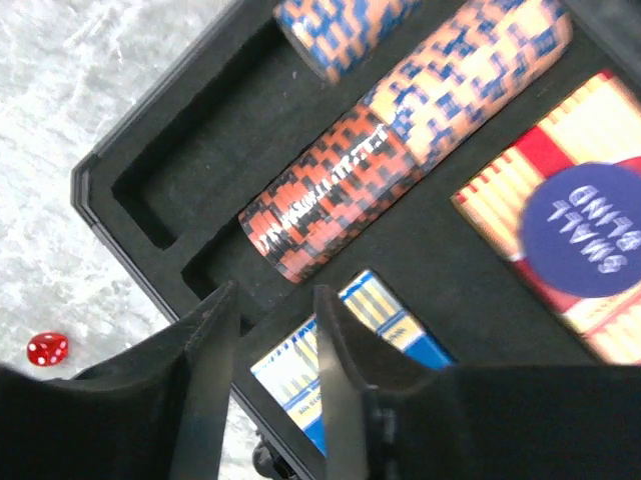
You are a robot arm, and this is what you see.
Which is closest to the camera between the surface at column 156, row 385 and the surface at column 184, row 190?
the surface at column 156, row 385

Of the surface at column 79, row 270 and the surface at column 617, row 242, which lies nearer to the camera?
the surface at column 617, row 242

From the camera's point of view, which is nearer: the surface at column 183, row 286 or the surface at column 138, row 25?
the surface at column 183, row 286

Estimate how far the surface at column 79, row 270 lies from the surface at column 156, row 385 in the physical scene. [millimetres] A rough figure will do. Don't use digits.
two hundred thirty-eight millimetres

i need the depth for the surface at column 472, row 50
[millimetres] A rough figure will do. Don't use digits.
one hundred fifty-three millimetres

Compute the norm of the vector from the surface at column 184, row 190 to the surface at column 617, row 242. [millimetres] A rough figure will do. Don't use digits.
one hundred eighty millimetres

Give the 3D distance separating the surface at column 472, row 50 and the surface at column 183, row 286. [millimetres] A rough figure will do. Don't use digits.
one hundred forty-eight millimetres

